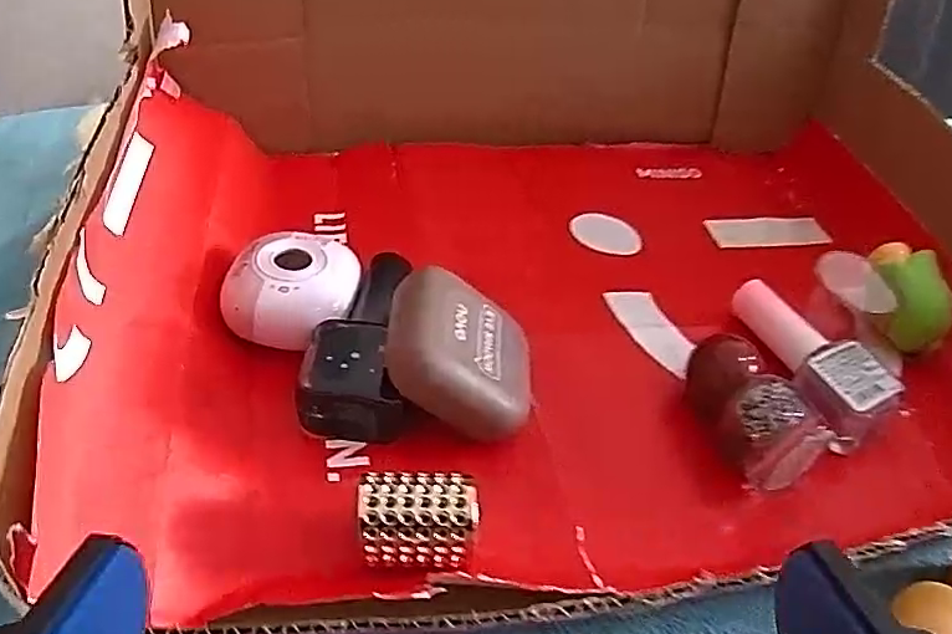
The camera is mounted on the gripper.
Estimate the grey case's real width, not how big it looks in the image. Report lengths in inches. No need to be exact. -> 2
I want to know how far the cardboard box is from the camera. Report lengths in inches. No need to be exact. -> 13
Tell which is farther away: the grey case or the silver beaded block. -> grey case
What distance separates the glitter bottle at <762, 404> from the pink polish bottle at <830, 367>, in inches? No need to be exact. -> 2
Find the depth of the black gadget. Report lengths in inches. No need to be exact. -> 9
